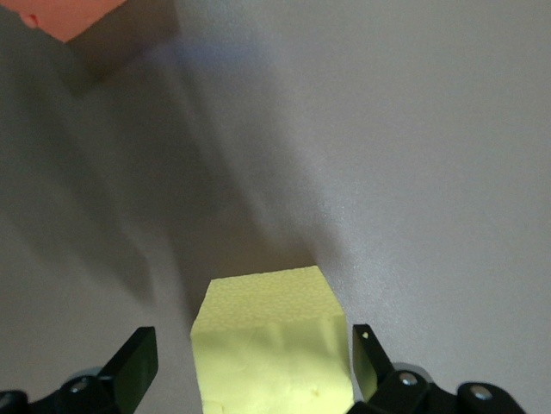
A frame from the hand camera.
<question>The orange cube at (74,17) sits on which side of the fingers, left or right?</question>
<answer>Left</answer>
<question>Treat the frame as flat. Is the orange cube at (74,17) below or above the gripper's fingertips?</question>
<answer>Above</answer>
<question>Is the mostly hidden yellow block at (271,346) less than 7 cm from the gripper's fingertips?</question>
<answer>Yes</answer>
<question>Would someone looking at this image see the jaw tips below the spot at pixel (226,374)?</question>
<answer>No</answer>
